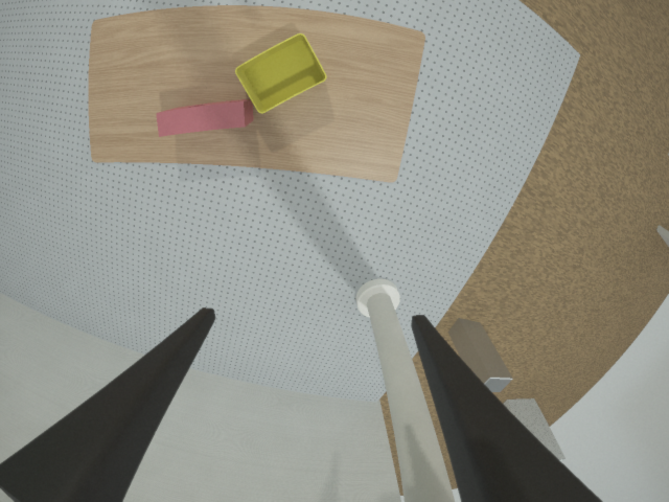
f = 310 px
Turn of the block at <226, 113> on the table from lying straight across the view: 0°
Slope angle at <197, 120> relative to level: 0°
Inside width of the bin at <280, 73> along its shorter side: 0.073 m
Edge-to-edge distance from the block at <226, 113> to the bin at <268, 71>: 0.008 m
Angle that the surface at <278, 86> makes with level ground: 0°
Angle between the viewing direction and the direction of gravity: 31°
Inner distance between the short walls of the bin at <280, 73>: 0.102 m
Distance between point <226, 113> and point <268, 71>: 0.104 m
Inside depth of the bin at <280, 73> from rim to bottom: 0.058 m
